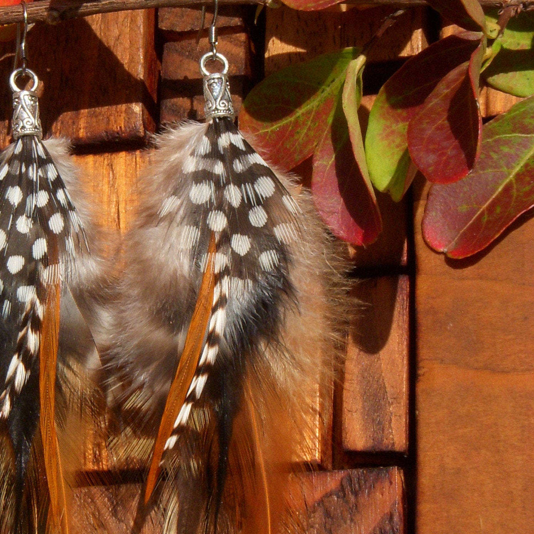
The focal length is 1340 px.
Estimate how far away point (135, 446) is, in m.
0.23
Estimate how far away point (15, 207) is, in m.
0.22
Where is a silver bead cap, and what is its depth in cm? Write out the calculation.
Pixel: (216, 88)
Endpoints: (212, 51), (220, 116)
Apparent size = √((220 − 212)² + (116 − 51)²) = 65 px
Physical size ≈ 1.1 cm
Distance from the camera = focal length × physical size ÷ apparent size = 1340 × 1.1 ÷ 65 = 22.7 cm
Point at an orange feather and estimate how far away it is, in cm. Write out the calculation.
Pixel: (183, 370)
Endpoints: (143, 511), (213, 233)
Apparent size = √((213 − 143)² + (511 − 233)²) = 287 px
Physical size ≈ 4.7 cm
Distance from the camera = focal length × physical size ÷ apparent size = 1340 × 4.7 ÷ 287 = 21.9 cm
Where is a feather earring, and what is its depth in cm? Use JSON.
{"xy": [217, 379], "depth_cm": 22.0}
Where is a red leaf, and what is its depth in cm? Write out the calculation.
Pixel: (346, 170)
Endpoints: (348, 66), (353, 244)
Apparent size = √((353 − 348)² + (244 − 66)²) = 178 px
Physical size ≈ 2.9 cm
Distance from the camera = focal length × physical size ÷ apparent size = 1340 × 2.9 ÷ 178 = 21.8 cm
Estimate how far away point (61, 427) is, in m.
0.23
